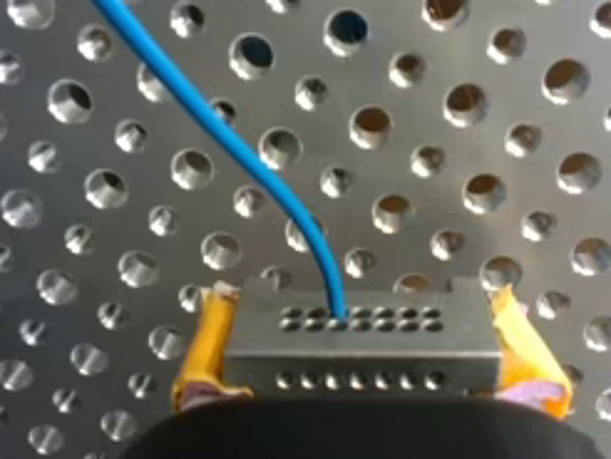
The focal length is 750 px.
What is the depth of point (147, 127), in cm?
15.9
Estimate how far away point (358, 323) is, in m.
0.11
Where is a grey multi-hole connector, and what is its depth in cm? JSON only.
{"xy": [413, 346], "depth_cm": 10.9}
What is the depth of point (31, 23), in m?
0.15
